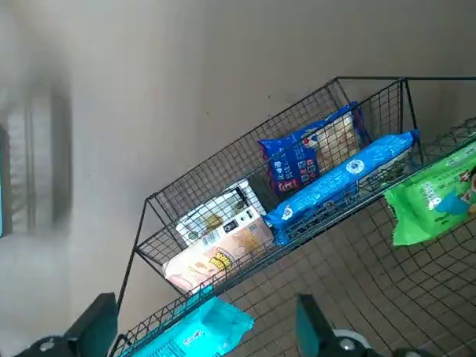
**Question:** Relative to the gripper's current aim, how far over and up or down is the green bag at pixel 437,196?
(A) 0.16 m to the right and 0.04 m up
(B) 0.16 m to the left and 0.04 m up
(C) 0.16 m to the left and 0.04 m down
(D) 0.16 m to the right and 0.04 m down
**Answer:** (A)

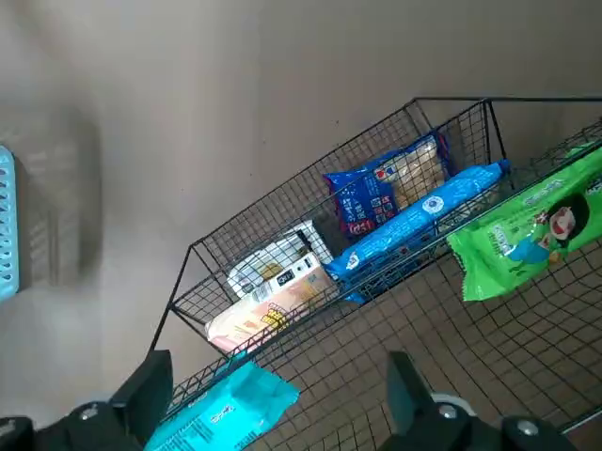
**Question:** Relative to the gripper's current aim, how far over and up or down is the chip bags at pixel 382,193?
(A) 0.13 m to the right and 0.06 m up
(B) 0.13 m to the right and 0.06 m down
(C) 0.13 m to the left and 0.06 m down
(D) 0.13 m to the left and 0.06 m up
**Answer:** (A)

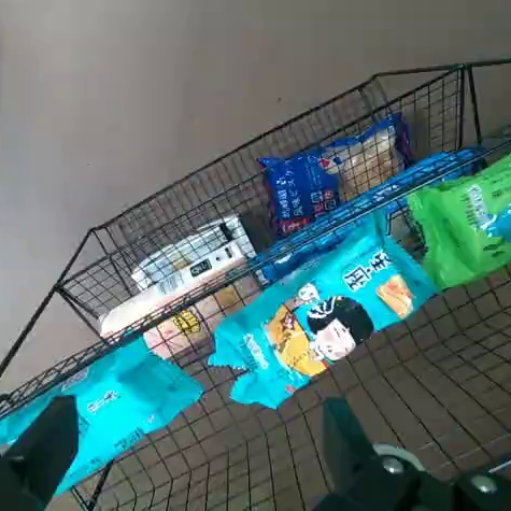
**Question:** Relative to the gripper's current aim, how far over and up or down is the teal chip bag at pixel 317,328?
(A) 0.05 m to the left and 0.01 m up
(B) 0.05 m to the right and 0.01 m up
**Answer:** (B)

